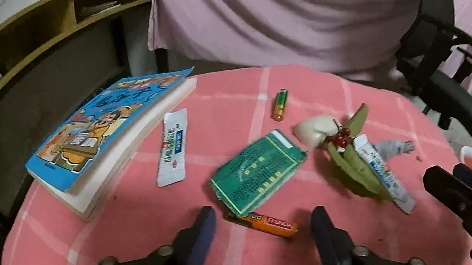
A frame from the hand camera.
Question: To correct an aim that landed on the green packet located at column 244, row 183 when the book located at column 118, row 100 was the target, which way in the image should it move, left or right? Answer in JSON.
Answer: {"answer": "left"}

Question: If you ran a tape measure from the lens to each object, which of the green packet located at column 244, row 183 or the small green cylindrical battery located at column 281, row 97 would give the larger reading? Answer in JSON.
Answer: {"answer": "the small green cylindrical battery"}

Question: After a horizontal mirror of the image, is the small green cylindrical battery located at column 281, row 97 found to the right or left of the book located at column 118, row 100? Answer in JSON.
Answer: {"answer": "left"}

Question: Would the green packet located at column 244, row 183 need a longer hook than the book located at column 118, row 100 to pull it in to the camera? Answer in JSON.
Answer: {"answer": "no"}

